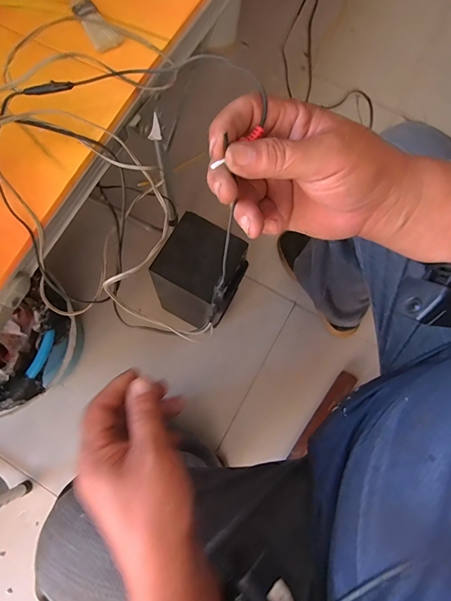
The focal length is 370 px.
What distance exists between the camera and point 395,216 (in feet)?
0.835

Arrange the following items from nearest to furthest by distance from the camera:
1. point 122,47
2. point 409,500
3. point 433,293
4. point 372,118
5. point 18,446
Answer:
point 409,500
point 433,293
point 122,47
point 18,446
point 372,118

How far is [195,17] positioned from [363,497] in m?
0.475

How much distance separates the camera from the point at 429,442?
245 mm

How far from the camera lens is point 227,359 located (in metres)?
0.848

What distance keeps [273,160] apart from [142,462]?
0.211 m

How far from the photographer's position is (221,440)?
82.1 cm

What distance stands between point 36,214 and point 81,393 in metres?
0.584

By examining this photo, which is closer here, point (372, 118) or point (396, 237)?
point (396, 237)

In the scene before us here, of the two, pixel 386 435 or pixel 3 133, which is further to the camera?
pixel 3 133

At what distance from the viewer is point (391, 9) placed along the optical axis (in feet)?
3.740

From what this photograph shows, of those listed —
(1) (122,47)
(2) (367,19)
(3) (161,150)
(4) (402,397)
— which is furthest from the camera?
(2) (367,19)

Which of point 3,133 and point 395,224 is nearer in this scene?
point 395,224

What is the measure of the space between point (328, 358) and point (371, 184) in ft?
2.159

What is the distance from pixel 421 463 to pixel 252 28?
111.8 cm

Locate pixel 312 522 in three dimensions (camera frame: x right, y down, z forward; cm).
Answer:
(7.6, 19.5, 33.4)

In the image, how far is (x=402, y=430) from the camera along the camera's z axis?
0.871 feet

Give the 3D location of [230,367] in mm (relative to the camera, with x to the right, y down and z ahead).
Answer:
(11, 153, 849)

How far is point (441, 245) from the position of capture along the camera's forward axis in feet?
0.874

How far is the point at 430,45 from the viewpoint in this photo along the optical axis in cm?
114.4

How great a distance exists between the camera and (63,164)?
0.320 meters

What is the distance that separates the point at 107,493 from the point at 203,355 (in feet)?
1.965

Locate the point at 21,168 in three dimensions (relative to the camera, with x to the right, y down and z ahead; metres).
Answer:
(-0.181, -0.117, 0.315)
